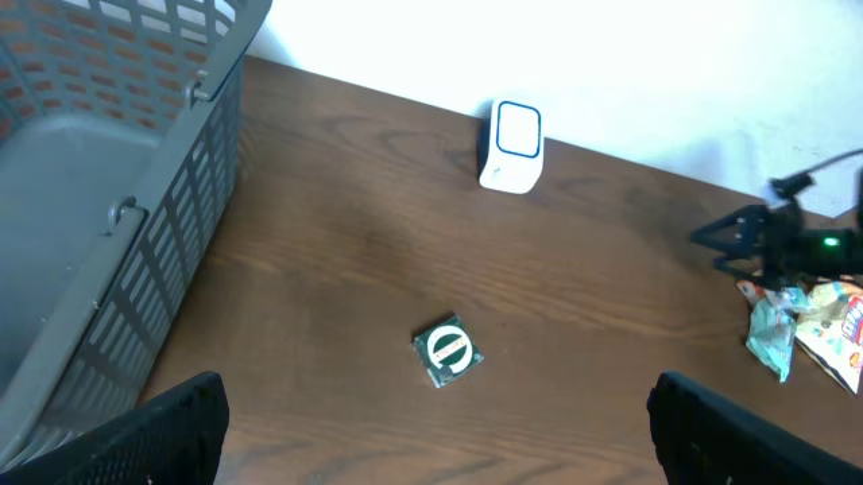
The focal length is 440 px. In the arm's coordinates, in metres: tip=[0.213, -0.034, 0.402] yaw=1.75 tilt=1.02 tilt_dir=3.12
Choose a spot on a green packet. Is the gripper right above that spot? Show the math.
Green packet: at (445, 348)
Going straight down, the gripper lands at: (302, 476)
Offset right in the picture: about 0.141 m
Offset up in the picture: about 0.138 m
Picture right, in the arm's axes = (cos(yaw), sin(yaw)) = (cos(1.75), sin(1.75)) = (-0.178, 0.984)
Picture up, in the arm's axes = (-sin(yaw), cos(yaw)) = (-0.984, -0.178)
Move = offset right * picture right + offset up * picture up = 0.141 * (-0.178, 0.984) + 0.138 * (-0.984, -0.178) = (-0.161, 0.114) m
Target = tip + move = (0.213, -0.034) + (-0.161, 0.114) = (0.052, 0.080) m
Distance to move = sqrt((-0.161)^2 + 0.114^2) = 0.197 m
Lined up (within 0.02 m)? 0.197 >= 0.02, so no
